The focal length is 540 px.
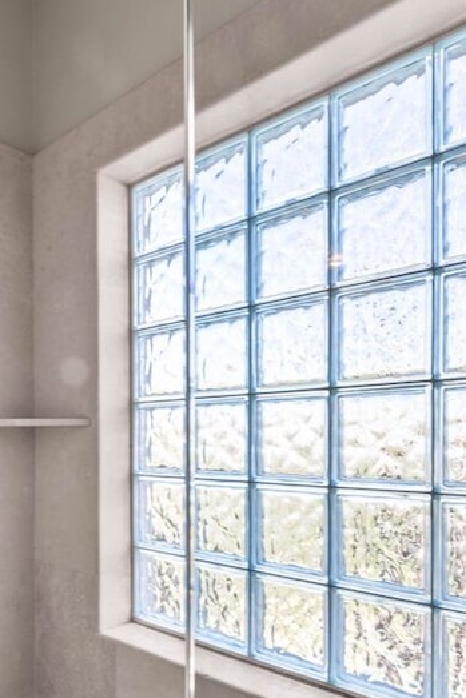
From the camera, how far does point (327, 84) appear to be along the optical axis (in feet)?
1.88

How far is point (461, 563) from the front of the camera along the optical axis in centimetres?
45

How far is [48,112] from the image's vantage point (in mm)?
941

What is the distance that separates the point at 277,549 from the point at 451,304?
29cm

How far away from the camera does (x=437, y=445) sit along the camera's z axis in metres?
0.47

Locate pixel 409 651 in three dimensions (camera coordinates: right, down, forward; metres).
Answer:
(0.16, 0.28, 0.46)

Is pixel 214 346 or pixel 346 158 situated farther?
pixel 214 346

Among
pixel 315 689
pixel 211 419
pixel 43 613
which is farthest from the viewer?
pixel 43 613

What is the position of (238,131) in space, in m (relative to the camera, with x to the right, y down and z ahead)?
(0.00, -0.23, 0.65)

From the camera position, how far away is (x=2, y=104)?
0.91 m

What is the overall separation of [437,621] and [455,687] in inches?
2.4

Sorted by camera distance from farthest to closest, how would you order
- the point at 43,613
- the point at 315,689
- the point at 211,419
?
the point at 43,613 → the point at 211,419 → the point at 315,689

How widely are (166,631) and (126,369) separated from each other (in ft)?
1.46

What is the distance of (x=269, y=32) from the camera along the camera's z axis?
2.08ft

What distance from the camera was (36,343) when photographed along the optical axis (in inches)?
34.5

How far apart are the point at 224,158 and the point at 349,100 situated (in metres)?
0.16

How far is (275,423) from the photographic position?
57cm

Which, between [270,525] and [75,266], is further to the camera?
[75,266]

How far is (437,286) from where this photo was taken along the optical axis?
1.61ft

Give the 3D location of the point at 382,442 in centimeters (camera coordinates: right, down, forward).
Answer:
(13, 9, 49)

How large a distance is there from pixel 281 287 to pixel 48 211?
506 millimetres

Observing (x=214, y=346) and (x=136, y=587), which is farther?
(x=136, y=587)

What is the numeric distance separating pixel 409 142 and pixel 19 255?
617mm
